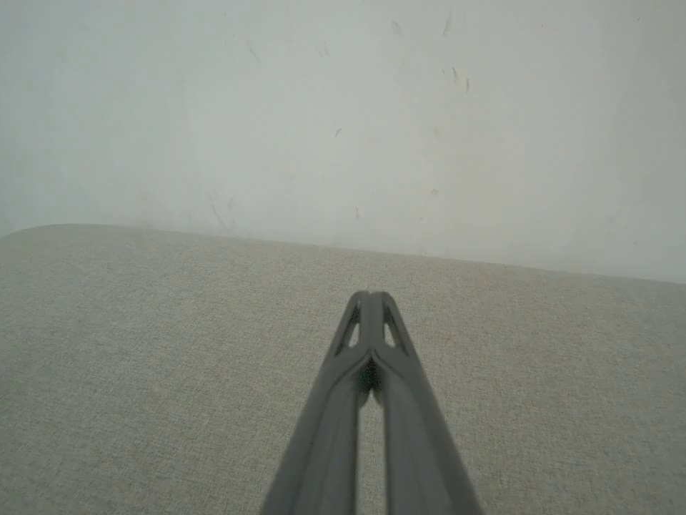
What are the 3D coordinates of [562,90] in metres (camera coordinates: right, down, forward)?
(0.278, -0.213, 0.421)

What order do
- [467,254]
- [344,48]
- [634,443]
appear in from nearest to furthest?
[634,443]
[344,48]
[467,254]

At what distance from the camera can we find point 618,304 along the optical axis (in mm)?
348

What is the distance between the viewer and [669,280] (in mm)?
516

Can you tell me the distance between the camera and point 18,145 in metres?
0.692

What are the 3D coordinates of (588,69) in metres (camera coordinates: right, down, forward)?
(0.301, -0.232, 0.401)

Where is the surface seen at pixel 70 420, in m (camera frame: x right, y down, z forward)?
(-0.184, 0.111, 0.247)

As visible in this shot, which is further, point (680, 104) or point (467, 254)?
point (467, 254)

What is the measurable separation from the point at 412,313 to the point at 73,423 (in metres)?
0.267

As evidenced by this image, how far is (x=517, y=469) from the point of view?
0.204 m

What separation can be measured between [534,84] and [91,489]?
57.1 cm

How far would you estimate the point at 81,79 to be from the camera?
1.919 ft

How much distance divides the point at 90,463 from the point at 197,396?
69mm

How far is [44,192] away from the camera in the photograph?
2.436 feet

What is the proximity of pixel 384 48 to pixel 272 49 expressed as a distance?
0.155m

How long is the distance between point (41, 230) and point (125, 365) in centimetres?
42.9

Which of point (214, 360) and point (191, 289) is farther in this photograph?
point (191, 289)

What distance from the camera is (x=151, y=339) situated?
0.309 meters

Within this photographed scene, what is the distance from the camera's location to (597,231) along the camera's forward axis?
508mm

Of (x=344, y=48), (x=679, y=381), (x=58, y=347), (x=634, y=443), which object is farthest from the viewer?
(x=344, y=48)

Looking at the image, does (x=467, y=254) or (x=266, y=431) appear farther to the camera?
(x=467, y=254)

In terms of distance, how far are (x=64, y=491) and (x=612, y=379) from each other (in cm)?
38.2

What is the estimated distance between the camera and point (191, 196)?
66.0 centimetres
